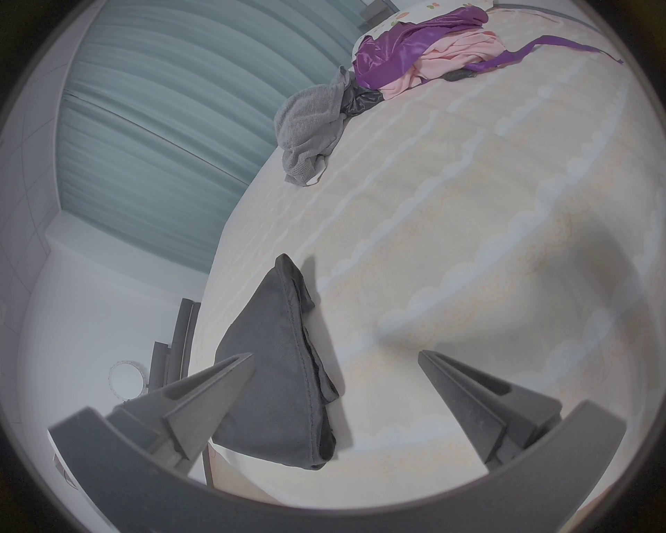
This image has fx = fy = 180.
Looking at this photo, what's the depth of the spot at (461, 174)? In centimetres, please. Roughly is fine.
Maybe 12 cm.

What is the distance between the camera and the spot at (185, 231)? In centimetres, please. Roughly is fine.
The camera is 168 cm from the spot at (185, 231).

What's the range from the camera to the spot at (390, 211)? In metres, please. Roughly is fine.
Maybe 0.16 m.

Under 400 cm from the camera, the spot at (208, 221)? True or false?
True

